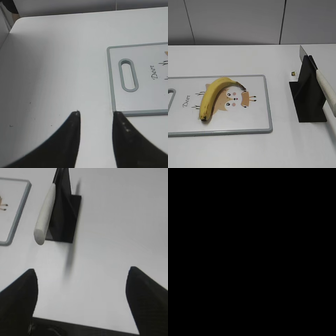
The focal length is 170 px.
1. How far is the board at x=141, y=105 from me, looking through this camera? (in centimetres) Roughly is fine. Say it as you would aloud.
thirty-eight centimetres
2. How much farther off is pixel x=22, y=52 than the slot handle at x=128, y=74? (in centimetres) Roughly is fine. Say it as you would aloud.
ten centimetres
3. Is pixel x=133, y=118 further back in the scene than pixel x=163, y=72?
no
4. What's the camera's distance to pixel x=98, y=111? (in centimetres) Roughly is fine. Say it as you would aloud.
thirty-eight centimetres
